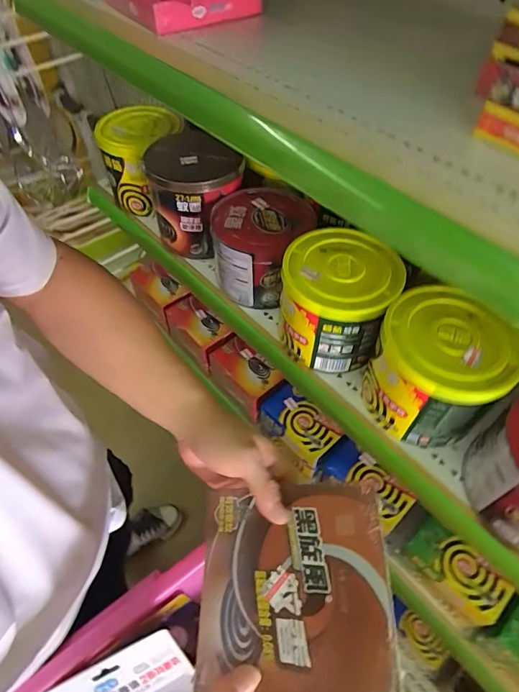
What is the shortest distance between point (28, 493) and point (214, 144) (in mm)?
489

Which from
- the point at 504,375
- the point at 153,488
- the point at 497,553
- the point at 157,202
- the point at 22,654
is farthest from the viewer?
the point at 153,488

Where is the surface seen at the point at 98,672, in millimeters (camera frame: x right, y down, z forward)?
(-167, 338, 433)

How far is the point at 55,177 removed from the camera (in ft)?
3.268

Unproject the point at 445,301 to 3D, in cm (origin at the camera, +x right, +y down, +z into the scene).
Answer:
(19.5, -4.6, 43.8)

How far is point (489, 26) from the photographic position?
47.8 centimetres

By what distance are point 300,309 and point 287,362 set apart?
9.6cm

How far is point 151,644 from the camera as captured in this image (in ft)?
1.439

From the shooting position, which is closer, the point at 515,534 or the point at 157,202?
the point at 515,534

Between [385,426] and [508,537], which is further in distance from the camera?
[385,426]

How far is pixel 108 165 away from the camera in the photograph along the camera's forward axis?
0.633 metres

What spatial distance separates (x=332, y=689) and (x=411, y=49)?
2.328ft

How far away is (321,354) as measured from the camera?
1.611ft

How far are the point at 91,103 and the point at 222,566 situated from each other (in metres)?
1.449

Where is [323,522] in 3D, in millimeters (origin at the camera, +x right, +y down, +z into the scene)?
(49, 137, 324)

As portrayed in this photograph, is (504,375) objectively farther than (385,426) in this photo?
No

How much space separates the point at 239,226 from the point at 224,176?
78 millimetres

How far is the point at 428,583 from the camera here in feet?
2.076

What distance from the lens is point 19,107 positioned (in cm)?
85.6

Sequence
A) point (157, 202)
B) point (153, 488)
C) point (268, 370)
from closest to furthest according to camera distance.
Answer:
point (157, 202) → point (268, 370) → point (153, 488)

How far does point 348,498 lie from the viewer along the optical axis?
0.327 meters

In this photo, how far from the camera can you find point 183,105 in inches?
14.51

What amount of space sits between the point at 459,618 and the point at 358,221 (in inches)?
24.27
